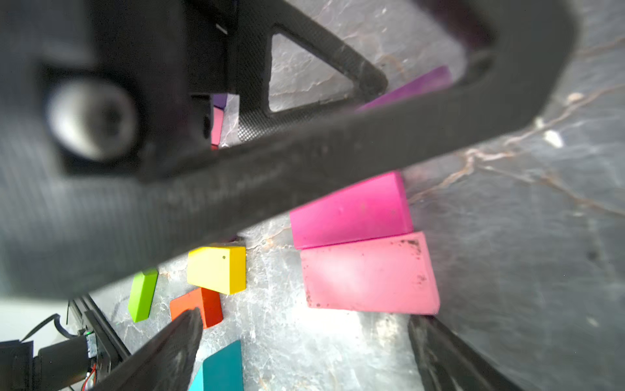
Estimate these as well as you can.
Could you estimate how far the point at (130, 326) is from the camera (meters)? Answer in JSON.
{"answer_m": 0.302}
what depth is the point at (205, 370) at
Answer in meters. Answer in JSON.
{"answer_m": 0.142}
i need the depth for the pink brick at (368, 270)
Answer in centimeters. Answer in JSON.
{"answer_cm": 9.6}
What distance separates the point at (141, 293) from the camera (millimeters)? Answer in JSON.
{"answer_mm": 253}
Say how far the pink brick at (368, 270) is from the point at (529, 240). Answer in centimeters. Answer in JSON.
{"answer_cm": 5.7}
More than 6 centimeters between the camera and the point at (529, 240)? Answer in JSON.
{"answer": true}
